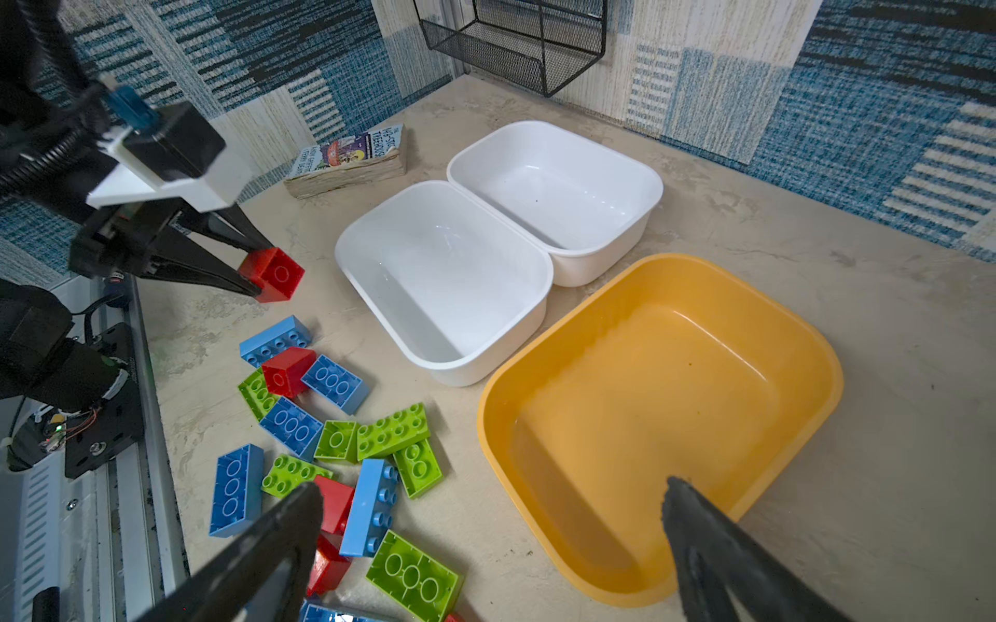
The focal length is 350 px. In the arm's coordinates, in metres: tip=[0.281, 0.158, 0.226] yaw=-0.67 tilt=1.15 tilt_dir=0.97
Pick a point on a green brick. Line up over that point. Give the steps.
Green brick: at (406, 573)
Going straight down, the gripper lands at: (530, 571)
Gap right in the image ≈ -0.088 m
Gap up in the image ≈ -0.001 m
Image right, in the arm's axes = (cos(yaw), sin(yaw)) = (cos(-0.67), sin(-0.67)) = (0.784, -0.621)
Image up, in the arm's axes = (-sin(yaw), cos(yaw)) = (0.621, 0.784)
Move = gap right × image right + gap up × image up = -0.088 × (0.784, -0.621) + (-0.001) × (0.621, 0.784) = (-0.070, 0.054) m
Goal = tip + move = (0.281, 0.158) + (-0.070, 0.054) = (0.211, 0.212) m
Length of the move = √((-0.070)² + 0.054²) = 0.088 m
Lined up before moving (within 0.02 m)? 0.088 ≥ 0.02, so no
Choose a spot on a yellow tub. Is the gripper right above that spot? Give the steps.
Yellow tub: at (682, 379)
Going straight down, the gripper lands at: (530, 571)
Gap right in the image ≈ 0.147 m
Gap up in the image ≈ 0.129 m
Image right, in the arm's axes = (cos(yaw), sin(yaw)) = (cos(-0.67), sin(-0.67)) = (0.784, -0.621)
Image up, in the arm's axes = (-sin(yaw), cos(yaw)) = (0.621, 0.784)
Move = gap right × image right + gap up × image up = 0.147 × (0.784, -0.621) + 0.129 × (0.621, 0.784) = (0.195, 0.010) m
Goal = tip + move = (0.281, 0.158) + (0.195, 0.010) = (0.476, 0.168) m
Length of the move = √(0.195² + 0.010²) = 0.195 m
Lined up (within 0.02 m)? 0.195 ≥ 0.02, so no
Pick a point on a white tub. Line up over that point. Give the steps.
White tub: at (576, 195)
Going straight down, the gripper lands at: (530, 571)
Gap right in the image ≈ 0.092 m
Gap up in the image ≈ 0.385 m
Image right, in the arm's axes = (cos(yaw), sin(yaw)) = (cos(-0.67), sin(-0.67)) = (0.784, -0.621)
Image up, in the arm's axes = (-sin(yaw), cos(yaw)) = (0.621, 0.784)
Move = gap right × image right + gap up × image up = 0.092 × (0.784, -0.621) + 0.385 × (0.621, 0.784) = (0.311, 0.245) m
Goal = tip + move = (0.281, 0.158) + (0.311, 0.245) = (0.592, 0.403) m
Length of the move = √(0.311² + 0.245²) = 0.396 m
Lined up before moving (within 0.02 m)? 0.396 ≥ 0.02, so no
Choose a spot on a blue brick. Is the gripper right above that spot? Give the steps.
Blue brick: at (236, 506)
Going straight down, the gripper lands at: (530, 571)
Gap right in the image ≈ -0.247 m
Gap up in the image ≈ 0.046 m
Image right, in the arm's axes = (cos(yaw), sin(yaw)) = (cos(-0.67), sin(-0.67)) = (0.784, -0.621)
Image up, in the arm's axes = (-sin(yaw), cos(yaw)) = (0.621, 0.784)
Move = gap right × image right + gap up × image up = -0.247 × (0.784, -0.621) + 0.046 × (0.621, 0.784) = (-0.165, 0.189) m
Goal = tip + move = (0.281, 0.158) + (-0.165, 0.189) = (0.116, 0.347) m
Length of the move = √((-0.165)² + 0.189²) = 0.251 m
Lined up (within 0.02 m)? 0.251 ≥ 0.02, so no
